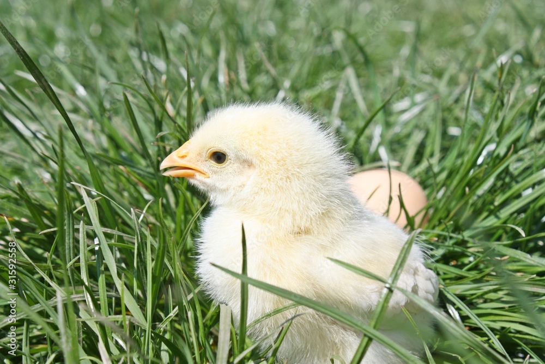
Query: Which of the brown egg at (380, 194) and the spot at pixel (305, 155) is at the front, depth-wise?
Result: The spot at pixel (305, 155)
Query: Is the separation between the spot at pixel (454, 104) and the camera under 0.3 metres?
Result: No
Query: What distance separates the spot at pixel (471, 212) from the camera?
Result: ~0.313 metres
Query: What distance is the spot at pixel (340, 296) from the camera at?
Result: ~0.228 metres
